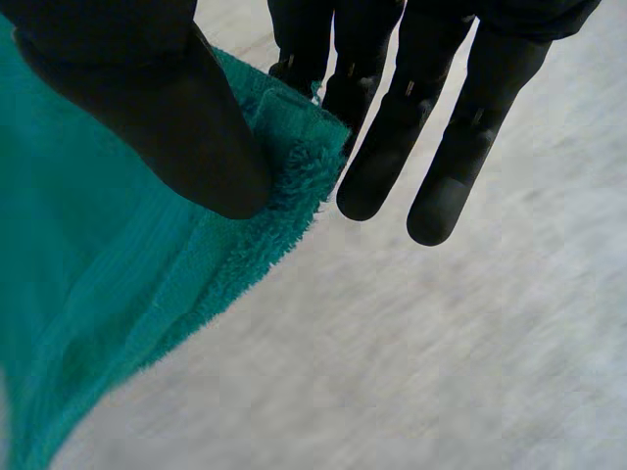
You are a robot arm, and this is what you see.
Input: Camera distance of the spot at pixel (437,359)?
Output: Somewhere near 53.9 centimetres.
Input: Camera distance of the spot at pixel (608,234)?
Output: Somewhere near 61.9 centimetres.
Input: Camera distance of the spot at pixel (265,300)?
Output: Somewhere near 51.4 centimetres.
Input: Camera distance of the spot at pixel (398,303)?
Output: Somewhere near 54.8 centimetres.
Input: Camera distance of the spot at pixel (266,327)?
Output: Somewhere near 50.6 centimetres.
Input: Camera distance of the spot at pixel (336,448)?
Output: Somewhere near 49.2 centimetres.
